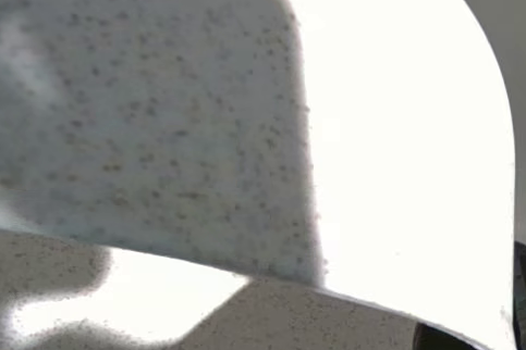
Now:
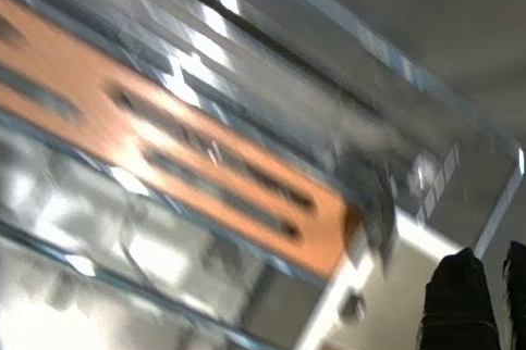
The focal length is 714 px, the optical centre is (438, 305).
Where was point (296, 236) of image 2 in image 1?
out of view
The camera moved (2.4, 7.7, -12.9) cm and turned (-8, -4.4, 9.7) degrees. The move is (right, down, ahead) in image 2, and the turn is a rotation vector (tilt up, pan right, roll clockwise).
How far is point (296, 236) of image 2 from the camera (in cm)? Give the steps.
Same point in image 1: out of view, so can't triangulate
Depth by eye ≈ 36.7 cm
